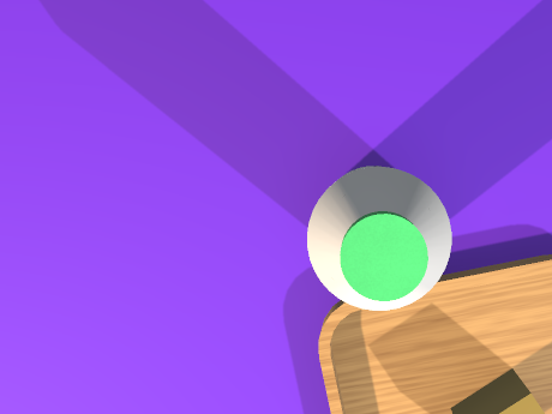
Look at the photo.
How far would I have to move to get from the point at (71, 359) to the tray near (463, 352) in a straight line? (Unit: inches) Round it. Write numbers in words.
Ten inches.
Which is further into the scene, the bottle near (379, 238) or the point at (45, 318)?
The point at (45, 318).
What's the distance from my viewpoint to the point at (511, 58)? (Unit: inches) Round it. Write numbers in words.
Sixteen inches.
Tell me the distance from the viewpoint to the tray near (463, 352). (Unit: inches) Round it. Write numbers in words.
Sixteen inches.
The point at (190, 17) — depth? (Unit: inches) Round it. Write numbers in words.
Sixteen inches.
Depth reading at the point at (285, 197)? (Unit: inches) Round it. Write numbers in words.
Sixteen inches.
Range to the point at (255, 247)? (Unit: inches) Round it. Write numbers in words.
Seventeen inches.
